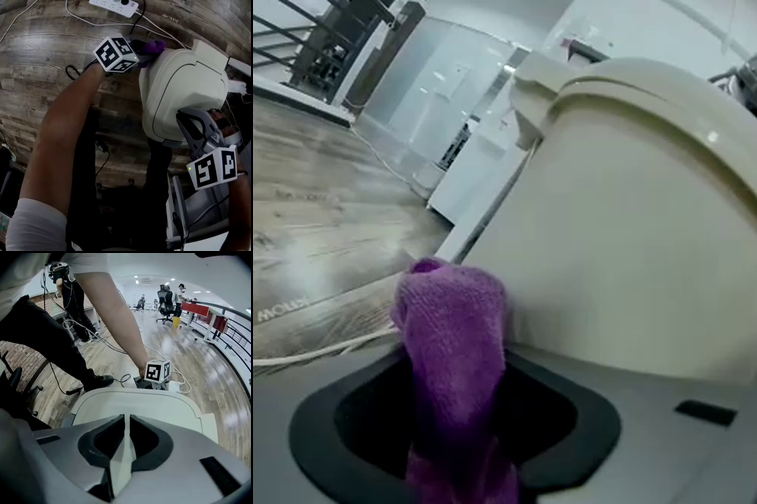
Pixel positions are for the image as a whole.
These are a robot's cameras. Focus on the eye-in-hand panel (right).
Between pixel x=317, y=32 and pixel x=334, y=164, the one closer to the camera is pixel x=334, y=164.
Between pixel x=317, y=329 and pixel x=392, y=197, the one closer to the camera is pixel x=317, y=329.
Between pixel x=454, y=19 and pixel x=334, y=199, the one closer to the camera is pixel x=334, y=199.
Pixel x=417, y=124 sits 124.8 inches from the camera.
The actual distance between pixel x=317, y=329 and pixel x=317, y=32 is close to 129.1 inches.
